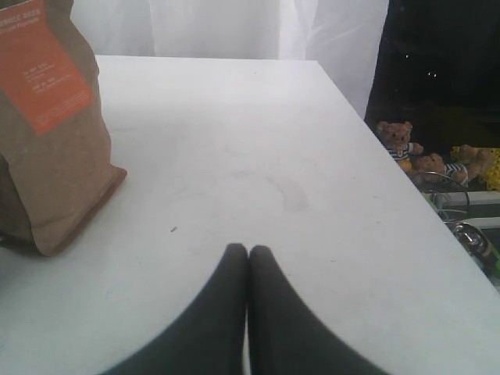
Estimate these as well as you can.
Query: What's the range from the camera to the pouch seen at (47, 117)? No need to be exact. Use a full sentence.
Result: The camera sees the pouch seen at (47, 117) at a depth of 286 mm.
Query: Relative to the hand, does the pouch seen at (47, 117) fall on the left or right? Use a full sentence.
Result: From the hand's current position, the pouch seen at (47, 117) is to the left.
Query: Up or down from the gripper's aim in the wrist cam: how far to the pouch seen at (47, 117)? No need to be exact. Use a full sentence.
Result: To line the gripper up with the pouch seen at (47, 117) in its own frame, it must move 9 mm up.
